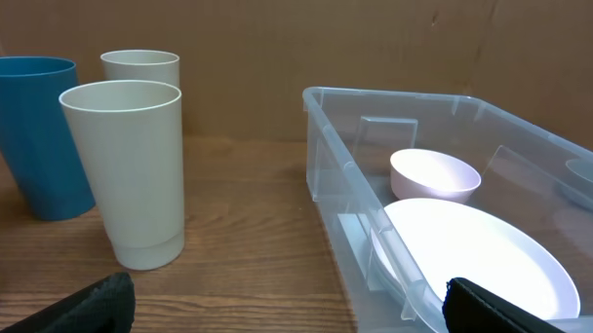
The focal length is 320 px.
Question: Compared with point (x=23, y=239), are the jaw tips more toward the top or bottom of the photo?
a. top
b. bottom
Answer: b

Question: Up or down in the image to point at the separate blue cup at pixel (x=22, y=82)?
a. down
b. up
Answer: b

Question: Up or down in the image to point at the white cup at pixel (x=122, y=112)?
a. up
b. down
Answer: a

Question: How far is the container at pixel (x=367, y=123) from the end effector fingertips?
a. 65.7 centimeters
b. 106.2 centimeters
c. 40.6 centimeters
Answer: c

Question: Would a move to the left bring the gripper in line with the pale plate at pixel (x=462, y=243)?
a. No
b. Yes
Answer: a

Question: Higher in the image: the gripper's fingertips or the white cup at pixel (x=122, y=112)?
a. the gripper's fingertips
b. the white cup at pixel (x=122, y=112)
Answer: b

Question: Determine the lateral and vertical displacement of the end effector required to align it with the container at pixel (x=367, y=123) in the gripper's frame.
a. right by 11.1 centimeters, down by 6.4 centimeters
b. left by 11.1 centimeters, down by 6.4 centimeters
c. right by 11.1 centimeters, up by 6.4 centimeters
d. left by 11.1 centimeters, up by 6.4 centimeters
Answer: a

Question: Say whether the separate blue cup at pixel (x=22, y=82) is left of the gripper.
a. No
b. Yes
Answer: b

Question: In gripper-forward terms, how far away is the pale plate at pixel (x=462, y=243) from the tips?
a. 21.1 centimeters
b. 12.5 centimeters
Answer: a

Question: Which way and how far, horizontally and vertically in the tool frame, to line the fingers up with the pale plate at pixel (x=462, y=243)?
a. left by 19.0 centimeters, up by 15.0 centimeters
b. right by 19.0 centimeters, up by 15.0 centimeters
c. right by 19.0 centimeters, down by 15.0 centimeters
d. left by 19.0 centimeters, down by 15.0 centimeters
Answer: c

